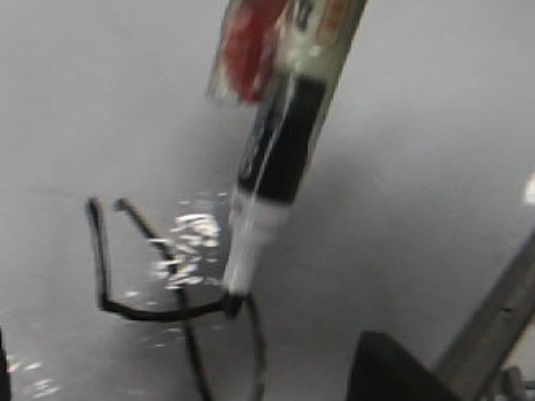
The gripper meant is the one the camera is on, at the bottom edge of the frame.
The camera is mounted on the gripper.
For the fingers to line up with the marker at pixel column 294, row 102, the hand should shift 1.0in right.
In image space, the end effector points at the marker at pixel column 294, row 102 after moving up.
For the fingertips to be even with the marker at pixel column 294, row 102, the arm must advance 2.4in.
